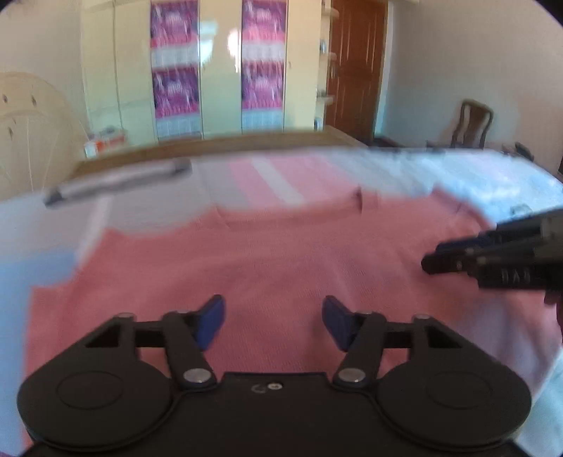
Estimate depth: the cream wardrobe at pixel <218, 66>. I need it in m. No need to be exact. 1.9 meters
Nearer to camera: the wooden chair at pixel <472, 123>, or the brown door at pixel <355, 66>? the wooden chair
The surface at <126, 63>: more than 0.9 meters from the lens or not? Reply YES or NO. YES
How far does the surface at <290, 40> lie from the point of view of this shot (m)? No need to be exact. 1.9 meters
Which sits in front relative to the camera, the surface at <126, 399> or the surface at <378, 127>? the surface at <126, 399>
Quick one: depth of the surface at <277, 198> (m)? No need to be exact. 0.3 meters
